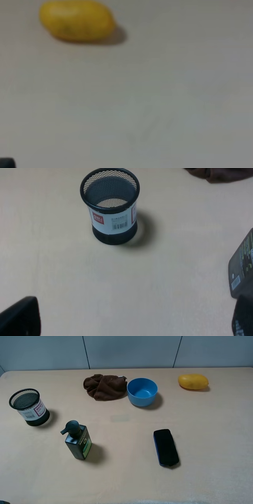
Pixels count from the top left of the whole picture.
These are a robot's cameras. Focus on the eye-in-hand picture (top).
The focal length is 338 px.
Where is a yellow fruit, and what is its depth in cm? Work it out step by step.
Pixel: (77, 20)
Endpoints: (40, 20), (114, 20)
Size in the image = 114 - 40 = 74 px
True size: about 11.4 cm
Depth = focal length * true size / size in the image = 338 * 11.4 / 74 = 52.1 cm
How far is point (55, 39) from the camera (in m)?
0.549
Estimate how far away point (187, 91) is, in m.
0.498
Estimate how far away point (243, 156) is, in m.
0.437
